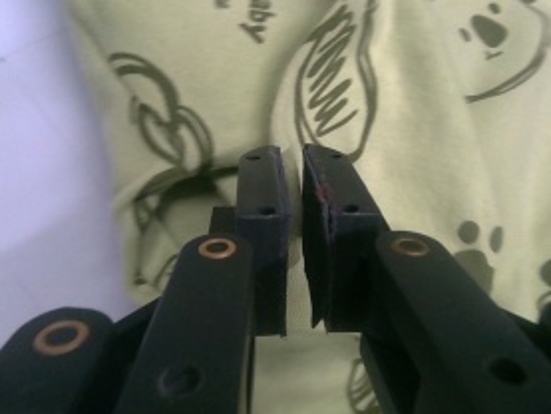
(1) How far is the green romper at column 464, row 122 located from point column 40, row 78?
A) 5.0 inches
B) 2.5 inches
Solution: A
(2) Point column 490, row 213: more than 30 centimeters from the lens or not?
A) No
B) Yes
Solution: A
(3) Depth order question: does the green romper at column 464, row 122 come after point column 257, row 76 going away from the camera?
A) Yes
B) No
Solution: A
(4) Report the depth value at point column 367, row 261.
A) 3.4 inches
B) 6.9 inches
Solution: A
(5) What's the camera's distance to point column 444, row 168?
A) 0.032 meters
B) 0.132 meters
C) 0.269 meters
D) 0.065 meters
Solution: B
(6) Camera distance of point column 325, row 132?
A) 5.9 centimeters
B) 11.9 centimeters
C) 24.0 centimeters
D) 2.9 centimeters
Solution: B
